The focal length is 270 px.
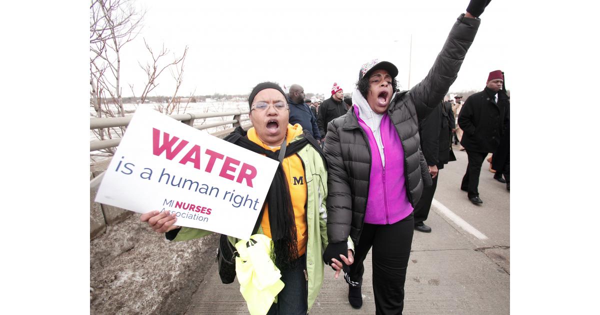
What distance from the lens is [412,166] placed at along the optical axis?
1929mm

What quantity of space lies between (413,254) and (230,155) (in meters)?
2.86

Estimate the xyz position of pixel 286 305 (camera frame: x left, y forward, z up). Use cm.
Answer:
(8, 172, -93)

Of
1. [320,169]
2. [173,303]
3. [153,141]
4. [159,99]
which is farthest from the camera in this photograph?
[159,99]

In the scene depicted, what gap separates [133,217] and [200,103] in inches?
126

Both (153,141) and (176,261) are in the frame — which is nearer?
(153,141)

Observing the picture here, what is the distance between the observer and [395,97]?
6.49ft

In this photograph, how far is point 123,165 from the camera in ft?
3.89

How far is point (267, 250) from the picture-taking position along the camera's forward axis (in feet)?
4.98

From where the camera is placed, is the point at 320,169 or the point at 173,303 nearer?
the point at 320,169

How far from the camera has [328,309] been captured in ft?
8.13

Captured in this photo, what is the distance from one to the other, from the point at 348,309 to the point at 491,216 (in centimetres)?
328

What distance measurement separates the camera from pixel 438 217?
4391mm

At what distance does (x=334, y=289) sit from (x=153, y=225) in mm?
2041

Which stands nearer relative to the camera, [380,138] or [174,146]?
[174,146]

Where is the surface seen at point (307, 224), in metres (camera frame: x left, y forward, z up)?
(-0.05, 1.69, -0.42)

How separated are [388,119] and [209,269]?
254cm

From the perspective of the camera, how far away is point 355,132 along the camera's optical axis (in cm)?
194

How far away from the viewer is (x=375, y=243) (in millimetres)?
2082

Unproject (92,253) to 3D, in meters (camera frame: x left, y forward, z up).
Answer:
(1.91, 2.51, -0.89)

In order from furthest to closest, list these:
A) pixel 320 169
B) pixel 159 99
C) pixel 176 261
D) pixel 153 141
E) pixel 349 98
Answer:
1. pixel 349 98
2. pixel 159 99
3. pixel 176 261
4. pixel 320 169
5. pixel 153 141

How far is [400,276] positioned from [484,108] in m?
4.02

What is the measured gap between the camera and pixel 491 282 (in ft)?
8.99
